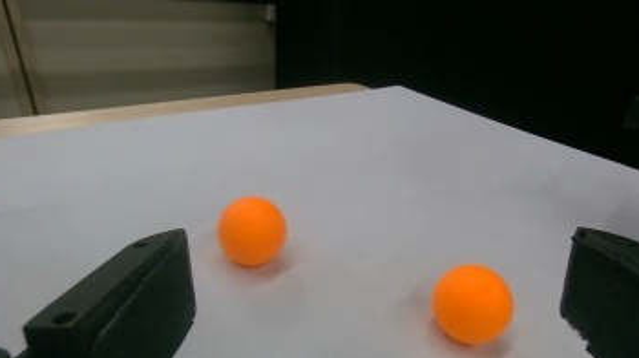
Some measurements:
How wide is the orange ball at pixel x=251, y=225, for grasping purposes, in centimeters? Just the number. 3.7
